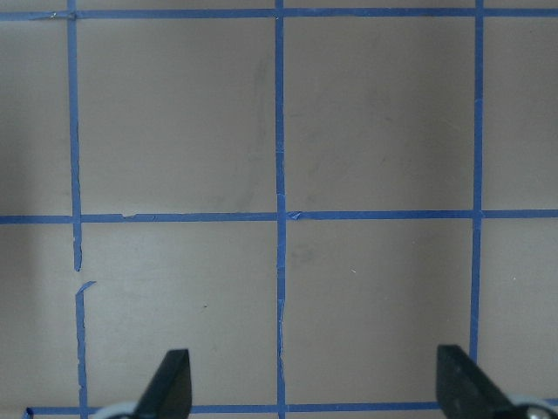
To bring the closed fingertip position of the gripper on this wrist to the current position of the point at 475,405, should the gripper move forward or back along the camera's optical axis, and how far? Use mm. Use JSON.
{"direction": "back", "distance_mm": 44}

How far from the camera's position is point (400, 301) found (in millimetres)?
491

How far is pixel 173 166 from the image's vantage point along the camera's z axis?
481 millimetres

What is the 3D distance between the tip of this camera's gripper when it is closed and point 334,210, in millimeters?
335

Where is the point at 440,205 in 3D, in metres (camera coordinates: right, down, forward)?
(0.193, -0.006, 0.486)

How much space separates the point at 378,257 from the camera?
0.488 meters

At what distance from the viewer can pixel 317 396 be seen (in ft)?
1.624

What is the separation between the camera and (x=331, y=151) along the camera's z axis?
1.582 ft

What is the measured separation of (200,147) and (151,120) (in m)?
0.066

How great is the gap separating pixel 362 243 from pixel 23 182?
0.412 metres

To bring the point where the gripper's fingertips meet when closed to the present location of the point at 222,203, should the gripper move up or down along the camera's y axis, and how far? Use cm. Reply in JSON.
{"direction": "up", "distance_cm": 6.6}

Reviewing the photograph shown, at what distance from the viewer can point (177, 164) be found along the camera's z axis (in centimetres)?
48.1

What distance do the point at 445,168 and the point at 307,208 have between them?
0.563 ft

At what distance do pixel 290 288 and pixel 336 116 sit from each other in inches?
8.37

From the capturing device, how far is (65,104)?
0.477 m

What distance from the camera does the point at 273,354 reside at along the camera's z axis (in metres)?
0.492

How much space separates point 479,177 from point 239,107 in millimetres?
298

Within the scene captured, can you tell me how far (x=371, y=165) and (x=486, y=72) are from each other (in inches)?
6.87

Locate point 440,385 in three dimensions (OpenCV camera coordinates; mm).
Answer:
(57, 62, 142)

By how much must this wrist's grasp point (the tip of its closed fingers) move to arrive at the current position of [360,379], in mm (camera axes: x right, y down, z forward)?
(86, 148, 334)

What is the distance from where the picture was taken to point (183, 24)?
0.473 metres

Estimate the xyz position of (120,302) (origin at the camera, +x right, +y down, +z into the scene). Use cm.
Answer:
(-19.2, 11.0, 48.8)
